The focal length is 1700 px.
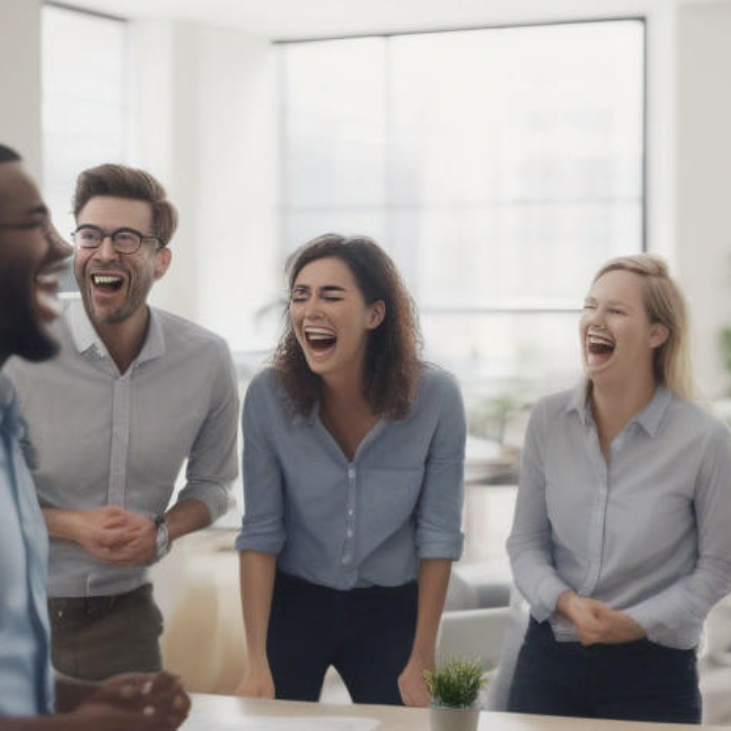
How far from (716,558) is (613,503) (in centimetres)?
23

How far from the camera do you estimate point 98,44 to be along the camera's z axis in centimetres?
1140

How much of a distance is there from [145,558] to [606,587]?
36.3 inches

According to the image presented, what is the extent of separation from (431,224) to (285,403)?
897 cm

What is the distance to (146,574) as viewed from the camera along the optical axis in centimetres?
332

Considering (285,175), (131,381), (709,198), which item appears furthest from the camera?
(285,175)

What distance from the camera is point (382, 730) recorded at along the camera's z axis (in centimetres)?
279

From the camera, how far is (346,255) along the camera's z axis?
3253 mm

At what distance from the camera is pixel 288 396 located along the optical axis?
130 inches

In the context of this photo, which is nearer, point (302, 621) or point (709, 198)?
point (302, 621)

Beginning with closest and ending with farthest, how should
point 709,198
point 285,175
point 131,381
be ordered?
point 131,381 → point 709,198 → point 285,175

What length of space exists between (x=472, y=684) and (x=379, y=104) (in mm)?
10027

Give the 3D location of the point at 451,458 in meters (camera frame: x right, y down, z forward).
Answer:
(0.17, 0.18, 3.31)

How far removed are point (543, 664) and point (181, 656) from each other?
4.98 ft

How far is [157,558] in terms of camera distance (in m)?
3.06

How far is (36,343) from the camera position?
1618mm

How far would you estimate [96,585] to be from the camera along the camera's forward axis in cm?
310

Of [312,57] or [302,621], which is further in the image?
[312,57]

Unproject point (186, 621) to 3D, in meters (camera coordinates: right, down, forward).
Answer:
(-0.49, 0.70, 4.67)

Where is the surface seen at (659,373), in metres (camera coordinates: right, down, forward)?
(0.60, 0.02, 3.45)

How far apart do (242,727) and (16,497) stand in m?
1.21

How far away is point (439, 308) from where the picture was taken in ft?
39.9

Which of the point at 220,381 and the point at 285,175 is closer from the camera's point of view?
the point at 220,381
